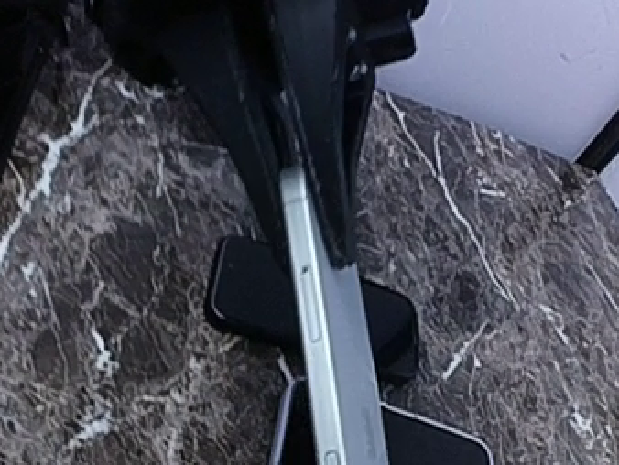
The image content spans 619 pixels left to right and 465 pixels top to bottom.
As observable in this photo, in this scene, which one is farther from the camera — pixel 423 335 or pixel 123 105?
pixel 123 105

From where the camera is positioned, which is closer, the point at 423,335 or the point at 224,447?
the point at 224,447

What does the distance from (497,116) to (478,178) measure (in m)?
0.206

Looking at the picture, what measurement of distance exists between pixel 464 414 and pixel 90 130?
0.343 meters

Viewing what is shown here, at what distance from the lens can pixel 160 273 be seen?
0.389 metres

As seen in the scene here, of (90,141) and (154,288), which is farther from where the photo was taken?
(90,141)

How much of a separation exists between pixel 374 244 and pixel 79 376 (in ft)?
0.859

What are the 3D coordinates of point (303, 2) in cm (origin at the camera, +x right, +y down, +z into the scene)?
(-0.1, -6.0, 15.7)

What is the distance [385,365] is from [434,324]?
0.078m

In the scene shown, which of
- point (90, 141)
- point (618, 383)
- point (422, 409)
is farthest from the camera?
point (618, 383)

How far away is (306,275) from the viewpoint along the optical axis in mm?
152

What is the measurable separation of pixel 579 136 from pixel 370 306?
0.578 meters

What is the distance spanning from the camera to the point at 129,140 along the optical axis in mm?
462

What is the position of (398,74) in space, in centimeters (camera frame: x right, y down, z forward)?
(10.9, -19.3, 74.6)

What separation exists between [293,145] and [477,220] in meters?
0.450

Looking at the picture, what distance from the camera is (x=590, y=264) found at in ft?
2.098

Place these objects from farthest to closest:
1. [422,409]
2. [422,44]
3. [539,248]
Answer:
1. [422,44]
2. [539,248]
3. [422,409]

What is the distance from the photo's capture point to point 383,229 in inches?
20.29

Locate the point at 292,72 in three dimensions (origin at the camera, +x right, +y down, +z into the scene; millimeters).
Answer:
(-4, -42, 159)

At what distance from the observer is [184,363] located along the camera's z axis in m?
0.354

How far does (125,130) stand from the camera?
467mm

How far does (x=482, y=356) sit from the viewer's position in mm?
466

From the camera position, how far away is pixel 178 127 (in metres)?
0.496
